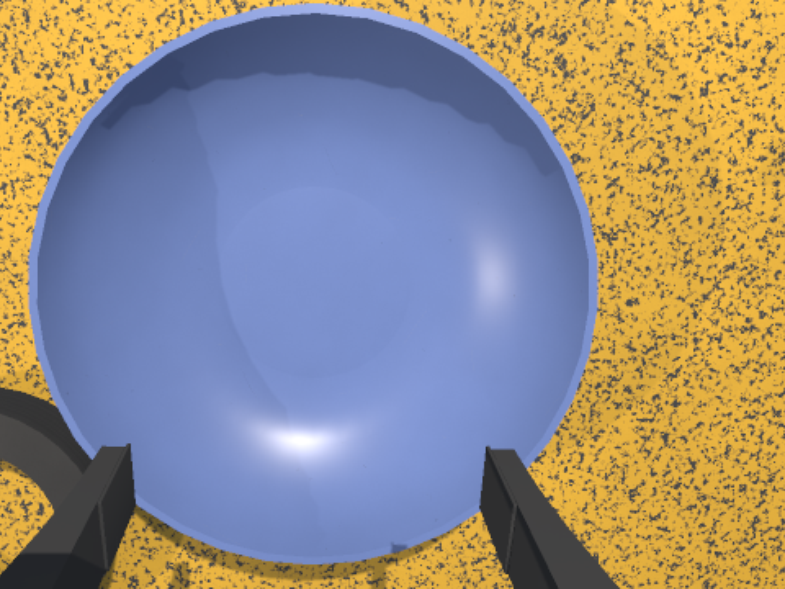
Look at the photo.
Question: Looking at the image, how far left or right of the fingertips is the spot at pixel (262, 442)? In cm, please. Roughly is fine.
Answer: 2 centimeters left.

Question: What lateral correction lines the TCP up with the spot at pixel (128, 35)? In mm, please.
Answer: 70 millimeters left.

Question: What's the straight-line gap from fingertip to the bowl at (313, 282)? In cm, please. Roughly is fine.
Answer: Approx. 14 centimeters.

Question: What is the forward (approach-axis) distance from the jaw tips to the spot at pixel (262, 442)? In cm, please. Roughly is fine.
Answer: Approx. 13 centimeters.

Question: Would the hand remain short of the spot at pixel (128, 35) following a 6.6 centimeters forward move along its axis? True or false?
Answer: True.

